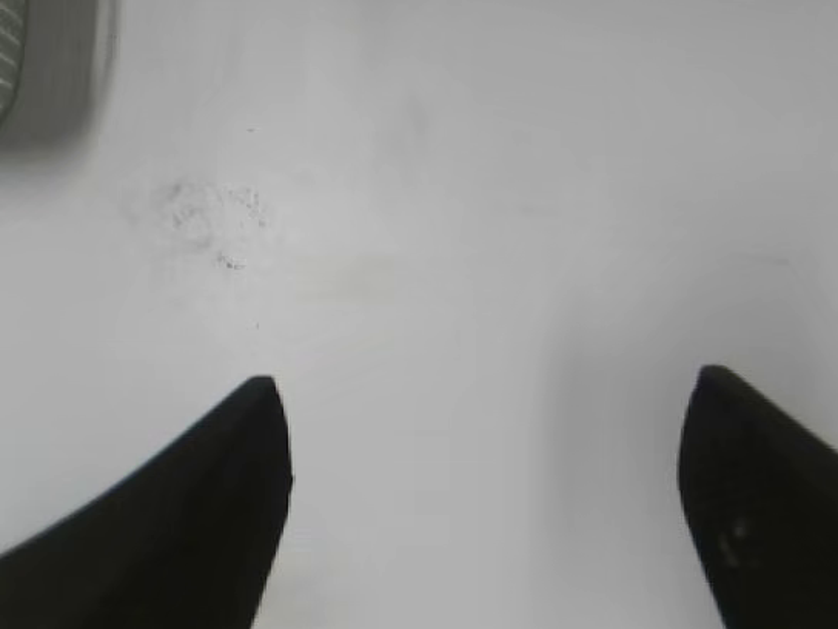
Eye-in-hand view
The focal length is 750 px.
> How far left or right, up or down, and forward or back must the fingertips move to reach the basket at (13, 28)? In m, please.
Left 0.199 m, up 0.035 m, forward 0.247 m.
